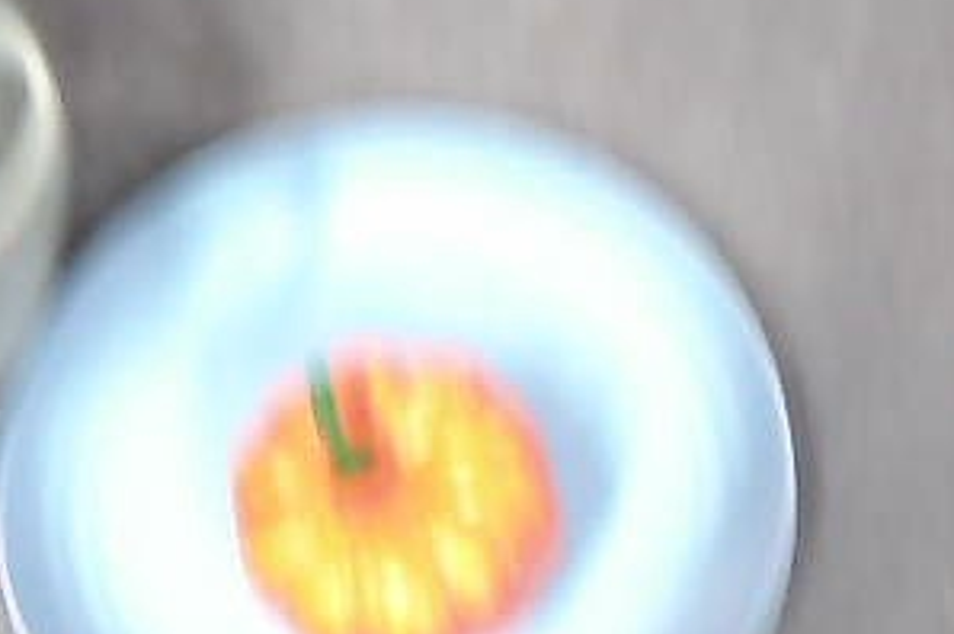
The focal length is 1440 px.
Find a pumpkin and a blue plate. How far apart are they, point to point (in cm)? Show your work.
Pumpkin: at (395, 497), depth ≈ 32.5 cm
Blue plate: at (401, 225), depth ≈ 40.3 cm
Gap in the image plane ≈ 7.3 cm
Depth gap = 40.3 - 32.5 = 7.8 cm
Straight-line distance = √(gap in the image plane² + depth gap²) = √(7.3² + 7.8²) = 10.7 cm
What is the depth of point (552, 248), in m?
0.392
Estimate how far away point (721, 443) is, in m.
0.368
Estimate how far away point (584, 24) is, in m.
0.424
